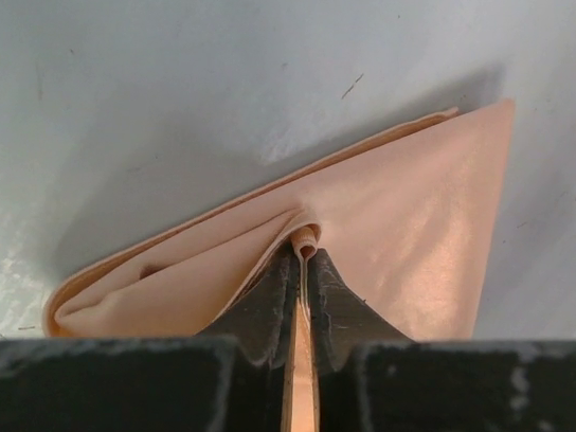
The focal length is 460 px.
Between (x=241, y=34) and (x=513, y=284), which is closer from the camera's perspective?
(x=241, y=34)

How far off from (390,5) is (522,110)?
0.10 metres

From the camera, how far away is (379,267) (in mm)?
178

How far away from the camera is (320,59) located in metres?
0.12

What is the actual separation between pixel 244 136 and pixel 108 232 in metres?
0.04

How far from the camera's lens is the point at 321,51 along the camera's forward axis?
120 mm

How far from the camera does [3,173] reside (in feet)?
0.32

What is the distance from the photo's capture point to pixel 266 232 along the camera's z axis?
0.14 metres

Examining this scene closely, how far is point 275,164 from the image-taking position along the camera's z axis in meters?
0.14

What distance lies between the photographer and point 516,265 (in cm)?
29.3

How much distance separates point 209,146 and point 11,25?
0.163 ft

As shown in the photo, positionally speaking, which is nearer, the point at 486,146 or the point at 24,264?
the point at 24,264

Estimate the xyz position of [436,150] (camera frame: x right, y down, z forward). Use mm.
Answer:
(52, -23, 157)

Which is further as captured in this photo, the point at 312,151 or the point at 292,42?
the point at 312,151

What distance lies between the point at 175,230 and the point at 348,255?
66mm

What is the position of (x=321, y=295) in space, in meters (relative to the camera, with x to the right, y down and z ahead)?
(0.007, 0.017, 0.098)

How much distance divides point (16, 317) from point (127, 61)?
7.2cm

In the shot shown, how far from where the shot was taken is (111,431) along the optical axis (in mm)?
31

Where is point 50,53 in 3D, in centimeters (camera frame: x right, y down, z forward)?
(-4.6, -3.2, 8.9)

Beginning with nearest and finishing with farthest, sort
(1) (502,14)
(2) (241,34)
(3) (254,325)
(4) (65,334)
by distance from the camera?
(3) (254,325)
(2) (241,34)
(4) (65,334)
(1) (502,14)

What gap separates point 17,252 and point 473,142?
5.78 inches

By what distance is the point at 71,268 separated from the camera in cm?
12.0

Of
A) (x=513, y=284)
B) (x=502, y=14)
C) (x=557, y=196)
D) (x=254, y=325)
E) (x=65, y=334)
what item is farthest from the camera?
(x=513, y=284)
